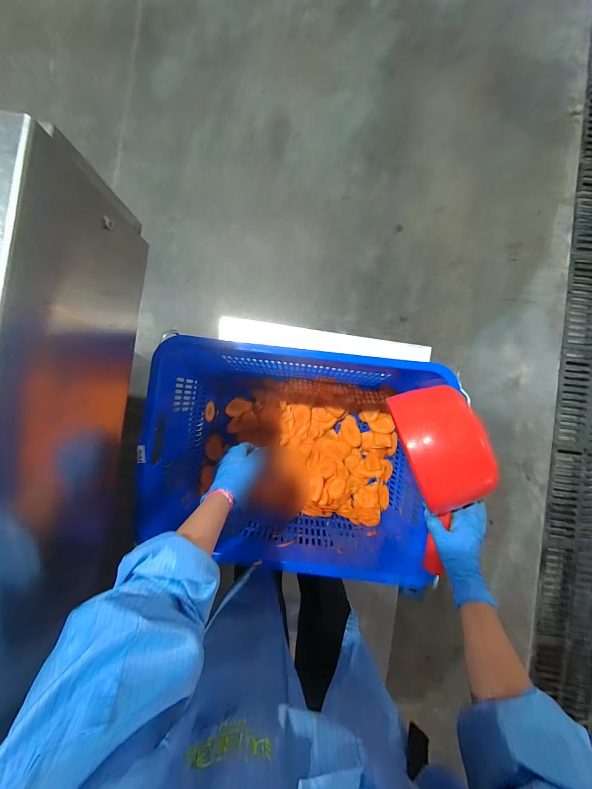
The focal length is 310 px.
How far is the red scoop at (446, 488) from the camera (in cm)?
48.0
